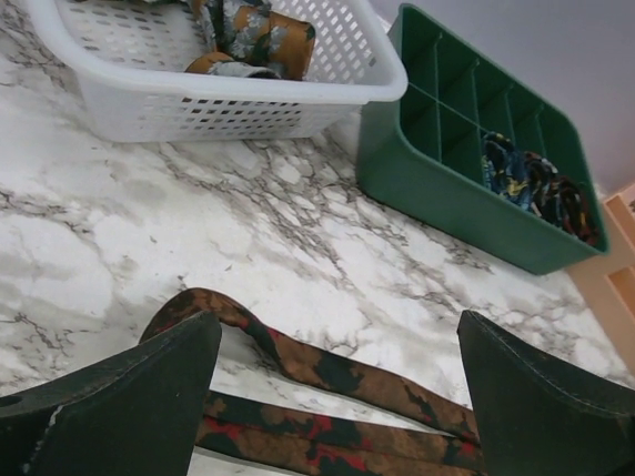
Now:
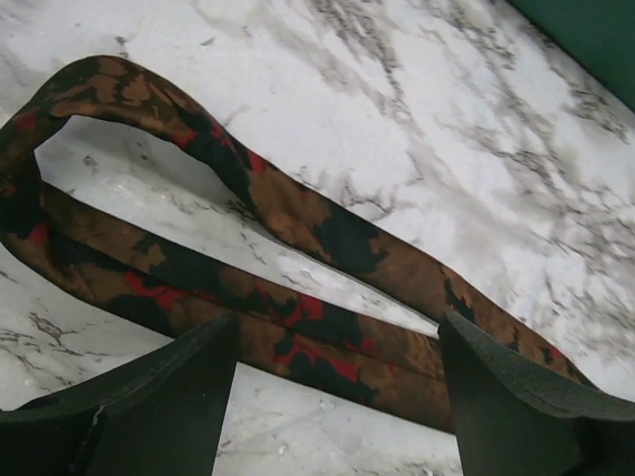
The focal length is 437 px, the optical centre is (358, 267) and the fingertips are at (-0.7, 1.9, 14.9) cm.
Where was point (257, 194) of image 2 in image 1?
[279, 351]
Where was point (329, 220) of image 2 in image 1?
[321, 360]
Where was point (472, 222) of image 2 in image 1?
[410, 344]
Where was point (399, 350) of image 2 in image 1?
[387, 442]
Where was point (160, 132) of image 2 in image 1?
[234, 322]
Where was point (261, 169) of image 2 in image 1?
[275, 336]
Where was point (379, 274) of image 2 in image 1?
[361, 390]
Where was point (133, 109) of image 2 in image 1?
[219, 312]
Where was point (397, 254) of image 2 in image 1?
[369, 375]
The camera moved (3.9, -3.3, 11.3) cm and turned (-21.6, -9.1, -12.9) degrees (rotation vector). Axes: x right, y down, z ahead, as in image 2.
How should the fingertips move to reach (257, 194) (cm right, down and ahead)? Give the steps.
In image 1: (279, 351)
Lens distortion: small
Corrected for the turn = (279, 351) rotated by (21.6, 9.1, 12.9) degrees = (351, 173)
Shift in x = 351 - 257 = 94 px
Pixels from centre = 351 - 358 = -7 px
Depth = (focal length × move right - pixels from centre × move ahead) / shift = (437 × 3.9 - (-7) × 11.3) / 94 = (1704.3 - (-79.1)) / 94 = 1783.4 / 94 = 19.0 cm
Right of the camera = (x - centre x) × depth / focal length = (257 - 358) × 19.0 / 437 = -4.4 cm
Down from the camera = (y - centre y) × depth / focal length = (194 - 267) × 19.0 / 437 = -3.2 cm
From the fingertips = (right, down, depth) - fingertips = (-4.4, -3.2, 19.0) - (-0.7, 1.9, 14.9) = (-3.7, -5.1, 4.1) cm
Between the fingers? no
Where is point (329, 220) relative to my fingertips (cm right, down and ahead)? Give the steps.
In image 1: (321, 360)
Lens distortion: small
Corrected for the turn = (321, 360) rotated by (21.6, 9.1, 12.9) degrees = (390, 192)
Shift in x = 390 - 329 = 61 px
Pixels from centre = 390 - 358 = 32 px
Depth = (focal length × move right - pixels from centre × move ahead) / shift = (437 × 3.9 - 32 × 11.3) / 61 = (1704.3 - 361.6) / 61 = 1342.7 / 61 = 22.0 cm
Right of the camera = (x - centre x) × depth / focal length = (329 - 358) × 22.0 / 437 = -1.5 cm
Down from the camera = (y - centre y) × depth / focal length = (220 - 267) × 22.0 / 437 = -2.4 cm
From the fingertips = (right, down, depth) - fingertips = (-1.5, -2.4, 22.0) - (-0.7, 1.9, 14.9) = (-0.8, -4.3, 7.1) cm
Between the fingers? no
